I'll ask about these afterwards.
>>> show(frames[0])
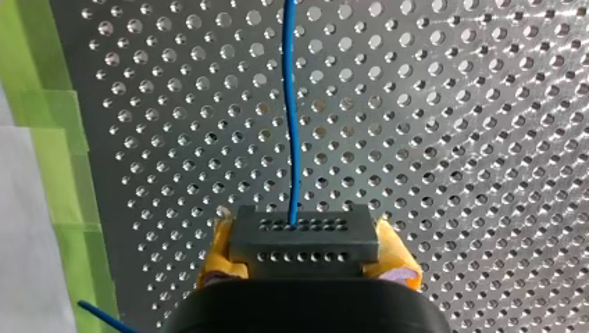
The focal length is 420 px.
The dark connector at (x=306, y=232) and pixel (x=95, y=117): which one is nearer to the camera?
dark connector at (x=306, y=232)
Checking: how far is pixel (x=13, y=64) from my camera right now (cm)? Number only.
29.3
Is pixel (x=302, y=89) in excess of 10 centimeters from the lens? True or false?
True
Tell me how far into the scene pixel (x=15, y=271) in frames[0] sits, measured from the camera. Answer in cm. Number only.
36.7
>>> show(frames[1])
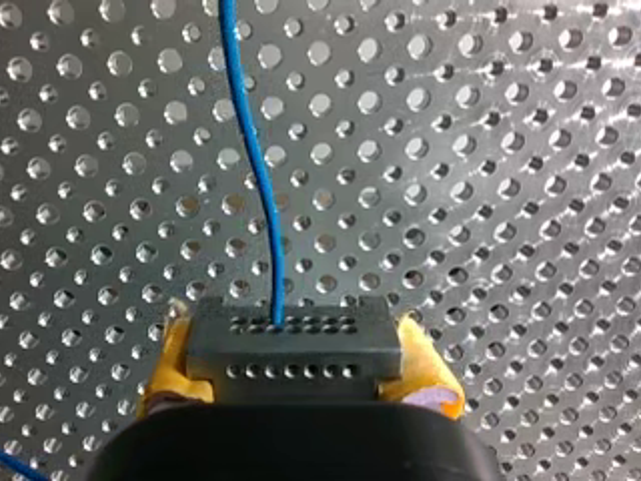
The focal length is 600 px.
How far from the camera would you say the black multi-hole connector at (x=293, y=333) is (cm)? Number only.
12.1
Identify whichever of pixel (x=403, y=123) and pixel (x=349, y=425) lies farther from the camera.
pixel (x=403, y=123)
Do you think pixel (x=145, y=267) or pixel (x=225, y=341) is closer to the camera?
pixel (x=225, y=341)
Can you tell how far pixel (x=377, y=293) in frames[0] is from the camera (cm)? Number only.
8.2
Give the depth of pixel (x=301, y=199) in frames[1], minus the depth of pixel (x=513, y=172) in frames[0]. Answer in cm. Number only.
-5.2
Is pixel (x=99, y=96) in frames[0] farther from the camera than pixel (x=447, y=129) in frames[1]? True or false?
True
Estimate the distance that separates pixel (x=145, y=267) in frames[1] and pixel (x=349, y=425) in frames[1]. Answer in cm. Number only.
20.5
